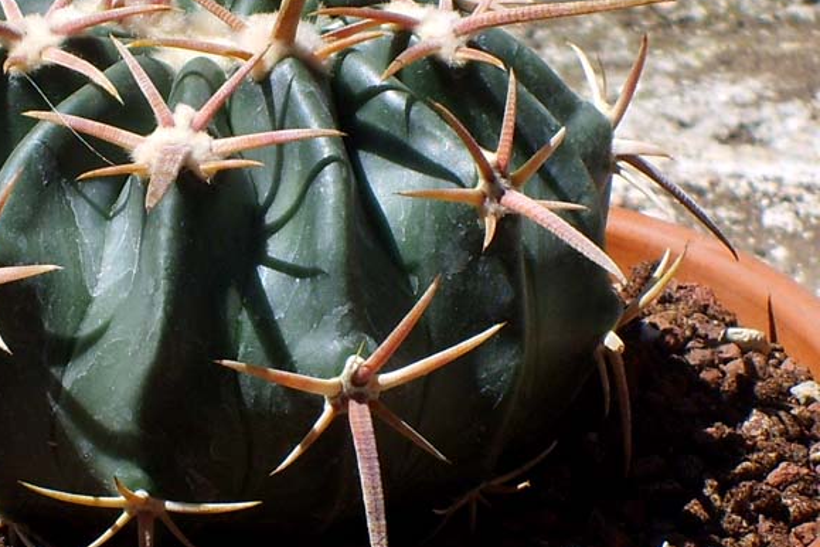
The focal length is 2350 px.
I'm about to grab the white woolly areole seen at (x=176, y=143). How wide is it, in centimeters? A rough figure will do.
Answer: 1 centimeter
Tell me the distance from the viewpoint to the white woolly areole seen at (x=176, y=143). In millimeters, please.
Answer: 298 millimeters
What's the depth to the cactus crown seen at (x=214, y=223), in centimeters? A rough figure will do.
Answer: 30 centimeters
